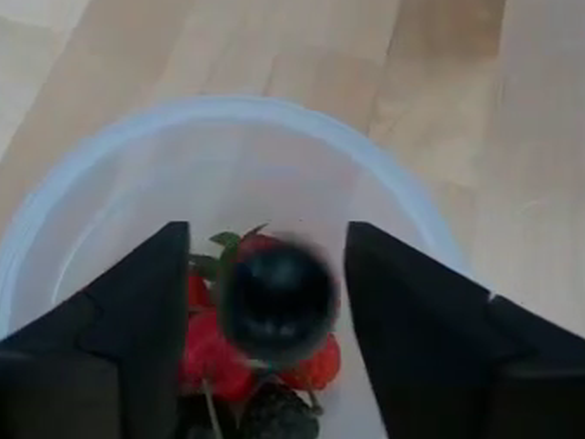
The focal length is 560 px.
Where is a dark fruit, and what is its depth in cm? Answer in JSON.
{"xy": [279, 427], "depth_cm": 17.1}
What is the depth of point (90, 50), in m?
0.26
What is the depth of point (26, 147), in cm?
23.5
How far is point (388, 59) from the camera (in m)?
0.26
